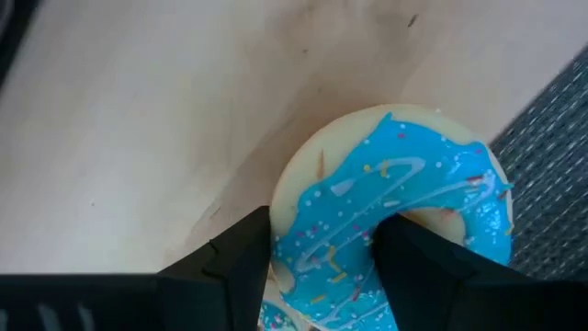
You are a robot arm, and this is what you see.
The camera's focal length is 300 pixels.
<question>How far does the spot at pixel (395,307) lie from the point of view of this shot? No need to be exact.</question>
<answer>I'd estimate 8 cm.</answer>
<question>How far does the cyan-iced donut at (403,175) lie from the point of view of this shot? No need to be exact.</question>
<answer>I'd estimate 8 cm.</answer>
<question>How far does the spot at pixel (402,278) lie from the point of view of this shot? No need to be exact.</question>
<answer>I'd estimate 8 cm.</answer>
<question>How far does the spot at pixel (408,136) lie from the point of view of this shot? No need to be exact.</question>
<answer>I'd estimate 8 cm.</answer>
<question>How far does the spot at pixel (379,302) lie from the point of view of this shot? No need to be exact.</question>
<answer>I'd estimate 9 cm.</answer>
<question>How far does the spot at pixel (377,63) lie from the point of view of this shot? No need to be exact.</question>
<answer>I'd estimate 11 cm.</answer>
